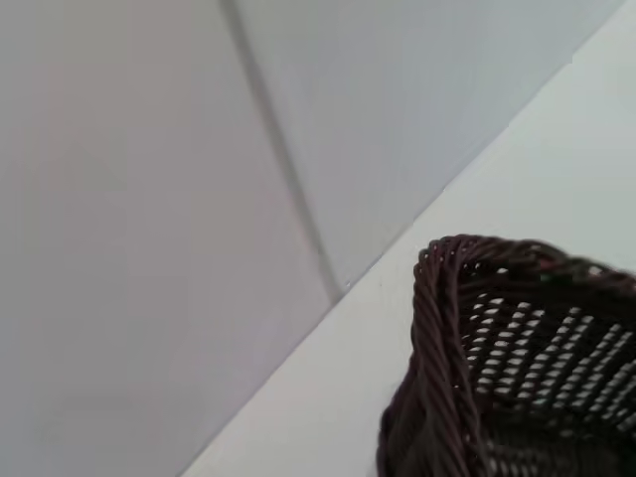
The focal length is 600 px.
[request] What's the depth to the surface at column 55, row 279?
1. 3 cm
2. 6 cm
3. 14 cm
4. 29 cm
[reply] 4
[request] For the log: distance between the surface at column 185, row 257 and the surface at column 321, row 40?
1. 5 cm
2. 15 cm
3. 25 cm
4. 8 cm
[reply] 2
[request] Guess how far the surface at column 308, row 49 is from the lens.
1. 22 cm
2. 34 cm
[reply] 2
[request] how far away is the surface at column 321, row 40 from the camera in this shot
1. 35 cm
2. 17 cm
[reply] 1
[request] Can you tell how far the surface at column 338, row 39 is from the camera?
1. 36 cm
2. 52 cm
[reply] 1
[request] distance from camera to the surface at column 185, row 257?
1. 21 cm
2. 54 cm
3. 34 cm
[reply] 3
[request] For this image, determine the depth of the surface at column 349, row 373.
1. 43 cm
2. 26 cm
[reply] 1
